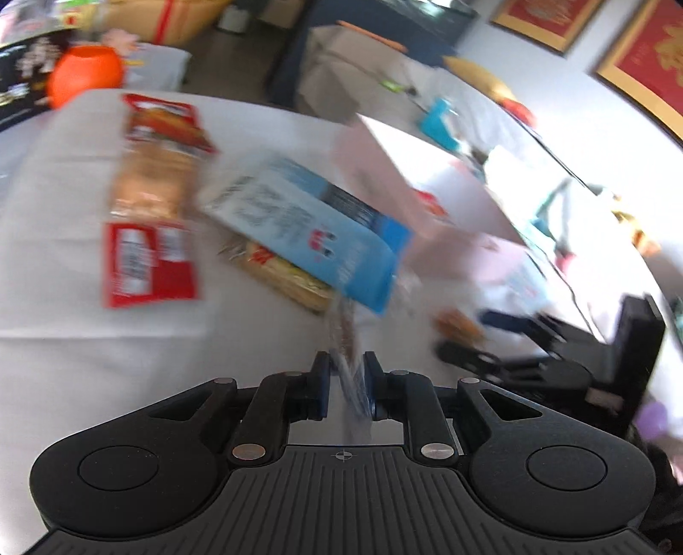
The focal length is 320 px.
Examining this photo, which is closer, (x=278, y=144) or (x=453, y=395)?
(x=453, y=395)

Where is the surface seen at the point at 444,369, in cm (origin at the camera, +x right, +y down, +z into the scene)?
(8.2, 7.1, 24.3)

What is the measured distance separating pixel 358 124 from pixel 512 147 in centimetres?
111.2

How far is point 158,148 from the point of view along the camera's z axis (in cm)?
20.0

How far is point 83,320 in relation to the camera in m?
0.132

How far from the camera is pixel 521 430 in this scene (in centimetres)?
6.2

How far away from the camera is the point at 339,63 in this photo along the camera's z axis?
1315 mm

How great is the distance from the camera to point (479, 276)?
0.360m

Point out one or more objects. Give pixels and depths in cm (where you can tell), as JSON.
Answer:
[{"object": "worktop", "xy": [51, 255]}, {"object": "blue snack bag", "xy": [316, 222], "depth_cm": 21.5}]

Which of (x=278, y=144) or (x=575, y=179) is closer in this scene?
(x=278, y=144)

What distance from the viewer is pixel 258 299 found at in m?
0.203

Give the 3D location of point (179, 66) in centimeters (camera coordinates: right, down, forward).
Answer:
(-47.0, -61.9, 67.2)

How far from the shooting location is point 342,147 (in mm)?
368

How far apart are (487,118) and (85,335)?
5.191 feet

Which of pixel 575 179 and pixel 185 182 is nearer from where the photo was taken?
pixel 185 182

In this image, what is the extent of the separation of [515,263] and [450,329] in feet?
0.580

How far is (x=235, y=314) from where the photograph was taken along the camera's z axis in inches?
7.37

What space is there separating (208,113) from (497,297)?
1.380 feet
